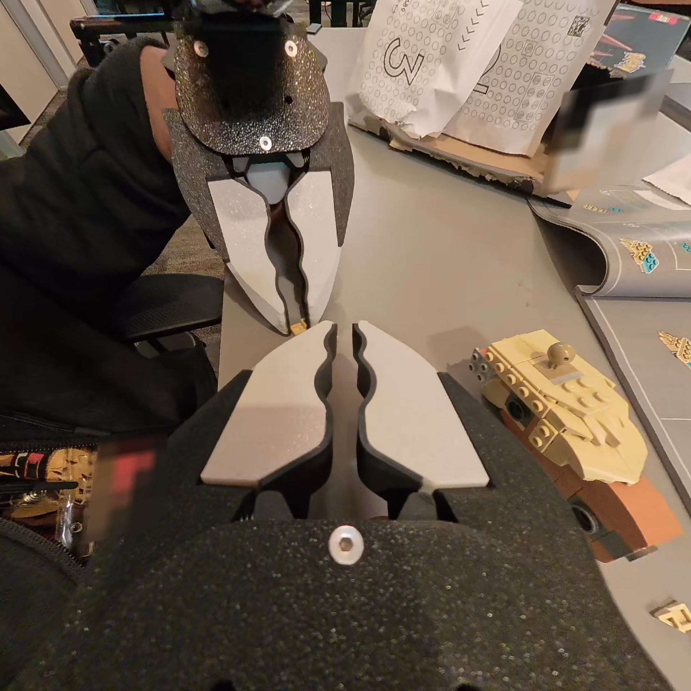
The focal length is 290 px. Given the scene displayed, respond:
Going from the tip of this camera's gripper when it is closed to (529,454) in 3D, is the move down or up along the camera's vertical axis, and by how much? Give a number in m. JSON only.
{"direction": "down", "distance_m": 0.036}

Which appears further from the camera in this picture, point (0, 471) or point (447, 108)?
point (447, 108)

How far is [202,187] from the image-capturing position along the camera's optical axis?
0.149 meters

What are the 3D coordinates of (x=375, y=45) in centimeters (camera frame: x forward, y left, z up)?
(29.7, -3.1, 30.8)

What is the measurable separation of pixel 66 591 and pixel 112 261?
22.7cm

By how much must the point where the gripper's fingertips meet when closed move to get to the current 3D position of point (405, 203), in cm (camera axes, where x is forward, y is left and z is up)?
(13.0, -5.7, 12.4)

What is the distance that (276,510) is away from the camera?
2.26 inches

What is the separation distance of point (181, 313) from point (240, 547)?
1.060 ft

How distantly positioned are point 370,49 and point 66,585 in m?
0.478

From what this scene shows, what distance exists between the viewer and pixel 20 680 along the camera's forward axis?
4.0cm

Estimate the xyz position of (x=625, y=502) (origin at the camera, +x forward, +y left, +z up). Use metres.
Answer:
(0.110, -0.107, -0.060)

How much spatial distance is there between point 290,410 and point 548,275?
9.72 inches

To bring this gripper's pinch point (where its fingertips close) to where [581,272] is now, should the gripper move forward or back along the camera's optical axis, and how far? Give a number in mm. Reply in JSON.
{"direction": "forward", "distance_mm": 93}

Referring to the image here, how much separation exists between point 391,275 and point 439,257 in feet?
0.155

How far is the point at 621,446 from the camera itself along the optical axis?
0.383ft

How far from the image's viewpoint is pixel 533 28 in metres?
0.248

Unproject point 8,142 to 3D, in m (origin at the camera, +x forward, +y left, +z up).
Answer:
(1.399, 1.627, 0.979)

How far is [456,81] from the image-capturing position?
0.281 meters

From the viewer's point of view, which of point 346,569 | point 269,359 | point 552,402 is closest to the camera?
point 346,569

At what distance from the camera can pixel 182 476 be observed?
0.064m

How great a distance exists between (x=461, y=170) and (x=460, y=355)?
0.227 metres

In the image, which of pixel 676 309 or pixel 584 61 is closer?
pixel 676 309

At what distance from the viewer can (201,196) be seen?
0.150 metres

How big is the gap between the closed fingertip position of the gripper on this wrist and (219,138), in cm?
11.0

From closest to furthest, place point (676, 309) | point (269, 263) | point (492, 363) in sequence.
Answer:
point (492, 363) < point (269, 263) < point (676, 309)

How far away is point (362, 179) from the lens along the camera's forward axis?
0.292m

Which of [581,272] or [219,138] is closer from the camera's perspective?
[219,138]
